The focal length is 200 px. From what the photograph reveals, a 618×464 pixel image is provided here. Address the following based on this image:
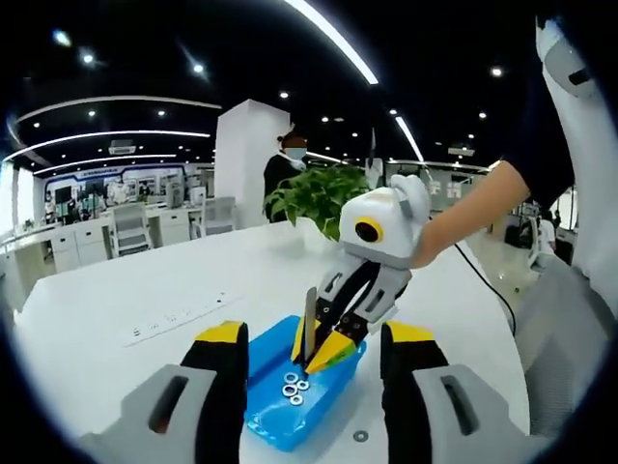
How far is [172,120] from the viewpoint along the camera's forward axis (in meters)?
3.190

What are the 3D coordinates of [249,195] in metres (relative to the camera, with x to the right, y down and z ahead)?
(-0.990, -0.573, 3.047)

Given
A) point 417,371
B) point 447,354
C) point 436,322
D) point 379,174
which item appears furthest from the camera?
point 379,174

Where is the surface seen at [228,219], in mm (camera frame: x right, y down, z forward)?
(-1136, -168, 2573)

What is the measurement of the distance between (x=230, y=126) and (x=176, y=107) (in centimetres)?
139.3

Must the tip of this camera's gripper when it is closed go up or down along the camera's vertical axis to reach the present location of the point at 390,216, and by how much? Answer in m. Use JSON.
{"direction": "up", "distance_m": 0.072}

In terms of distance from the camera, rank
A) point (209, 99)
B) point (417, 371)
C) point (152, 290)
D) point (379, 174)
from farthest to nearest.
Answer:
point (209, 99) → point (379, 174) → point (152, 290) → point (417, 371)

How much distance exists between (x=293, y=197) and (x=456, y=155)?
238.19 inches

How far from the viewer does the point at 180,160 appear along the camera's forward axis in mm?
4835

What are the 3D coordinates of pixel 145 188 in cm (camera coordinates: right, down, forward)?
(-458.5, -118.7, 407.6)

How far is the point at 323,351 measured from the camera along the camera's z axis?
0.147 meters

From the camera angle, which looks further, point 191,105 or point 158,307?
point 191,105

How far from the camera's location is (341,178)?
0.695 metres

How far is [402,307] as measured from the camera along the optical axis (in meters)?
0.369

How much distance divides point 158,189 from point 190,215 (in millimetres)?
3513

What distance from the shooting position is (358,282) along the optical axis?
20.2 cm

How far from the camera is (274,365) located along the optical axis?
9.02 inches

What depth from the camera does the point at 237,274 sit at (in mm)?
529

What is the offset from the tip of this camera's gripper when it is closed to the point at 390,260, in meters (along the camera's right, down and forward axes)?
(0.068, -0.033, 0.061)

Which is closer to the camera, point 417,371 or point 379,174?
point 417,371

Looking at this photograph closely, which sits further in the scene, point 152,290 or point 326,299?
point 152,290

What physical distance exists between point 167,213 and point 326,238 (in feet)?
7.306

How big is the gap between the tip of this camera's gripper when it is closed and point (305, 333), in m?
0.034

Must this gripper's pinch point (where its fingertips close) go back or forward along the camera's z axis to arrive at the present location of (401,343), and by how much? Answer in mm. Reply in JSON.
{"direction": "back", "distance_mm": 37}

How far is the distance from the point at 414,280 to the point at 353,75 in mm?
3242

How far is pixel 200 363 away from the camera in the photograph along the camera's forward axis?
6.1 cm

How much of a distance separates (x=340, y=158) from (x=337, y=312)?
18.257 ft
